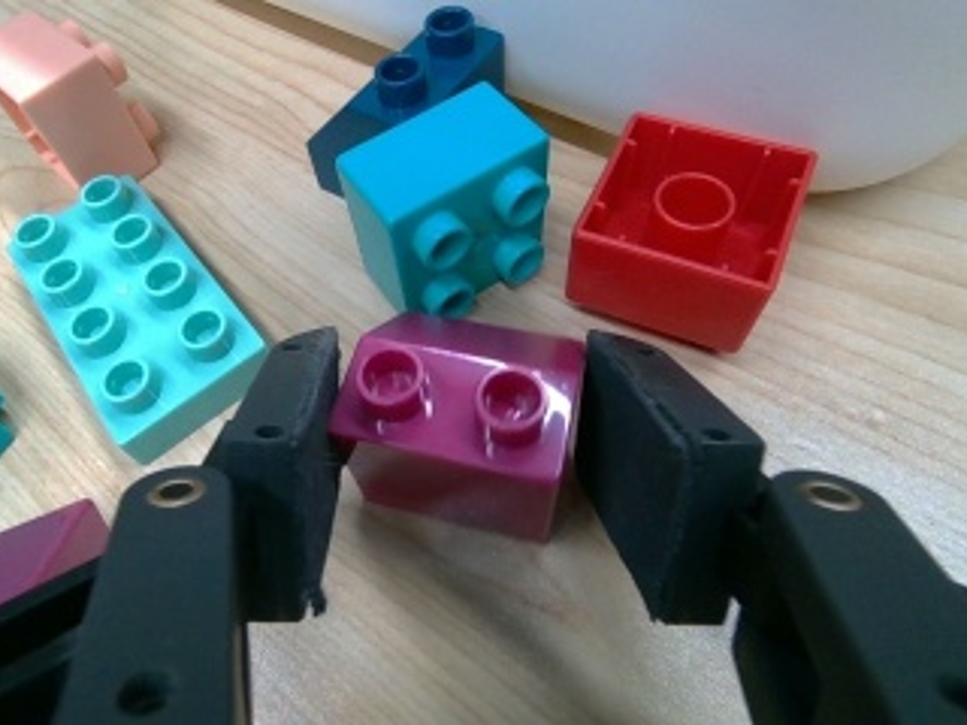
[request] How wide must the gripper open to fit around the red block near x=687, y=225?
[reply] 3.1 centimeters.
